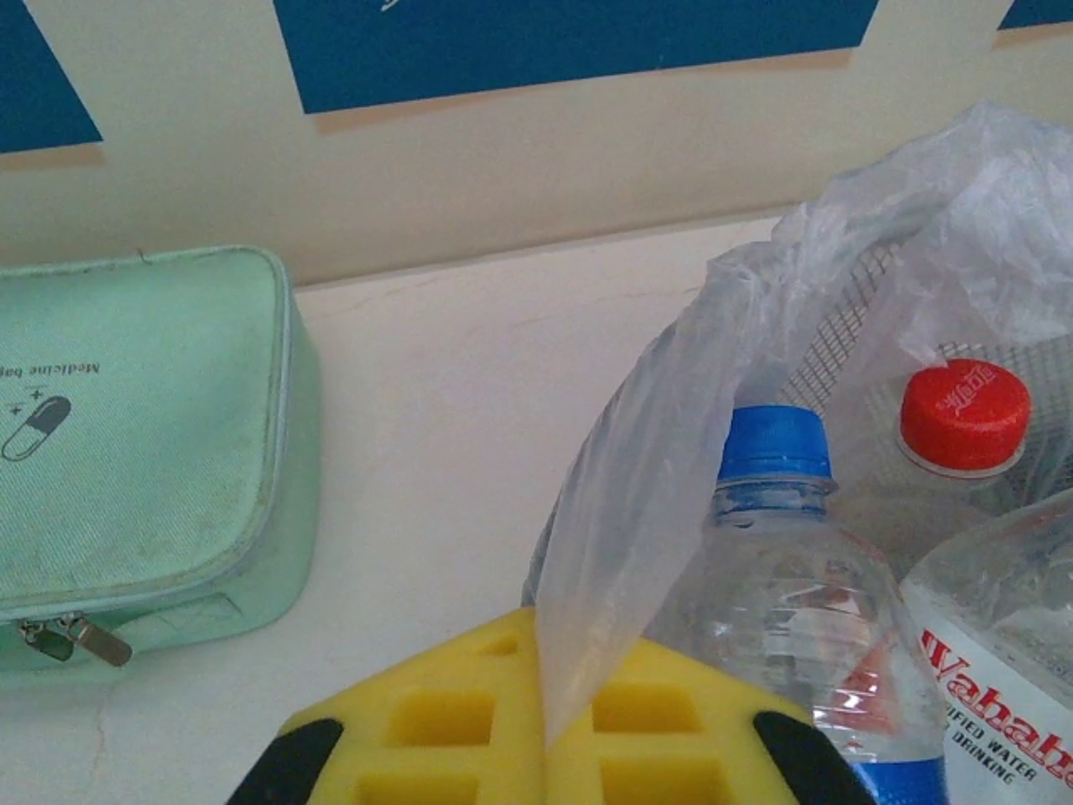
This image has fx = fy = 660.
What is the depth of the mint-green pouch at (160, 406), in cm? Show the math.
Physical span ≈ 22.9 cm
Opposite edges: (160, 255), (160, 648)
Apparent span = 648 - 255 = 393 px
Depth = focal length * physical span / apparent span = 660 * 22.9 / 393 = 38.5 cm
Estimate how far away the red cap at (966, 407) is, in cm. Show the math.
Physical span ≈ 2.9 cm
Opposite edges: (957, 472), (973, 360)
Apparent span = sqrt((973 - 957)^2 + (472 - 360)^2) = 113 px
Depth = focal length * physical span / apparent span = 660 * 2.9 / 113 = 16.9 cm
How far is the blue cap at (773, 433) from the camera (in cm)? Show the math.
Physical span ≈ 1.5 cm
Opposite edges: (773, 406), (774, 473)
Apparent span = sqrt((774 - 773)^2 + (473 - 406)^2) = 67 px
Depth = focal length * physical span / apparent span = 660 * 1.5 / 67 = 14.8 cm
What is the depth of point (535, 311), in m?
0.506
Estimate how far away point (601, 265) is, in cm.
53.5
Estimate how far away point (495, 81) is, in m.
0.447
